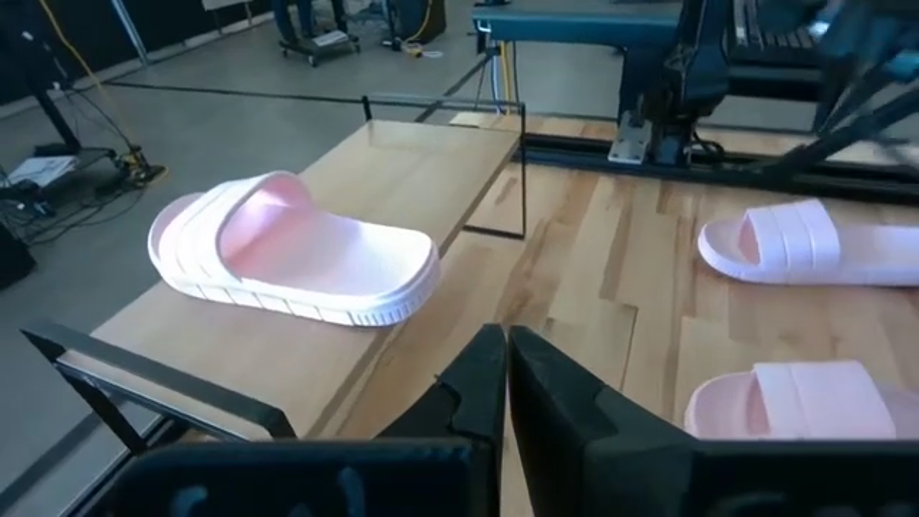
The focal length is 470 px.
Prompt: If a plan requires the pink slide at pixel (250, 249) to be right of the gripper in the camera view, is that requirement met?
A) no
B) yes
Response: A

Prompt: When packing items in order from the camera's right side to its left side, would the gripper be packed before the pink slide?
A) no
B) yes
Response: B

